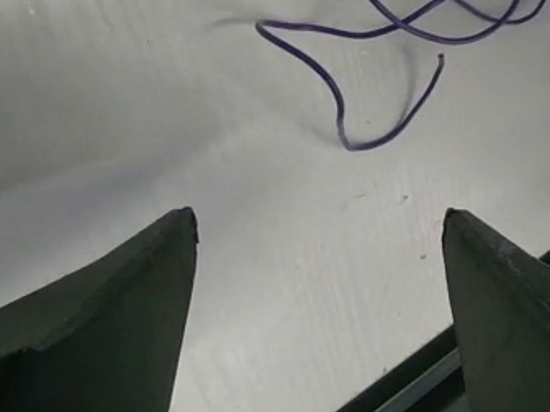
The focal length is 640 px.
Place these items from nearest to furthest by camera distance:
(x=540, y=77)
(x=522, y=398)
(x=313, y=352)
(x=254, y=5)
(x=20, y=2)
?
(x=522, y=398) → (x=20, y=2) → (x=254, y=5) → (x=313, y=352) → (x=540, y=77)

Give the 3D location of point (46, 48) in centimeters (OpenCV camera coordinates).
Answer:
(-5.1, -3.5, 14.5)

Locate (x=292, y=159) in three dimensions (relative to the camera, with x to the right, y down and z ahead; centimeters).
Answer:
(0.5, -1.4, 19.4)

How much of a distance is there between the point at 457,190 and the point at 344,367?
0.08 metres

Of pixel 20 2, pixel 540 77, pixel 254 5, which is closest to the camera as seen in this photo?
pixel 20 2

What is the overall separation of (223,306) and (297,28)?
8.5 centimetres

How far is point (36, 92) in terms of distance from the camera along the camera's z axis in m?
0.15

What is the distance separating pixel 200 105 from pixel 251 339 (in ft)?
0.26

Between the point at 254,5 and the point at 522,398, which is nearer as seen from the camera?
the point at 522,398

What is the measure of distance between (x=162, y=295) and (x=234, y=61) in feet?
0.25

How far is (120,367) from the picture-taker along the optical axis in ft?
0.32

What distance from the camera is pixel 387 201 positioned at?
8.79 inches

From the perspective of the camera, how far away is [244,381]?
0.21 metres

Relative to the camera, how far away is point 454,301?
0.13 meters

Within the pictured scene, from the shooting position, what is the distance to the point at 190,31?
162mm

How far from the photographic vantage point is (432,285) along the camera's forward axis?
253 mm

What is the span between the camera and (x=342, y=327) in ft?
0.76

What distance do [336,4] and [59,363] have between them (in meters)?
0.14

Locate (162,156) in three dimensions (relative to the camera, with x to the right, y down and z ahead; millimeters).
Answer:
(-29, -13, 170)

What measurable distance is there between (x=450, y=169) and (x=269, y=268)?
0.08m

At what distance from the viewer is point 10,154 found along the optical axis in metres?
0.15

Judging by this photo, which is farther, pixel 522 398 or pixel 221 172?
pixel 221 172

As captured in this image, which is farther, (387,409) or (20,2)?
(387,409)
